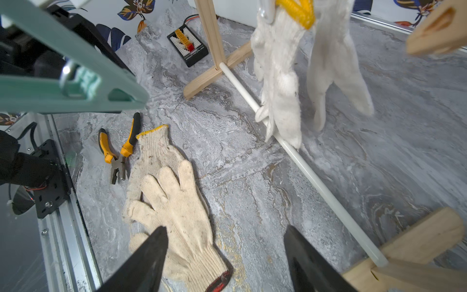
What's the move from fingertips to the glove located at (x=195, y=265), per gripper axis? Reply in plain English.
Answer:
In gripper coordinates, the offset from the fingertips to the glove located at (x=195, y=265) is 4.9 centimetres to the left, 18.3 centimetres down and 8.5 centimetres forward.
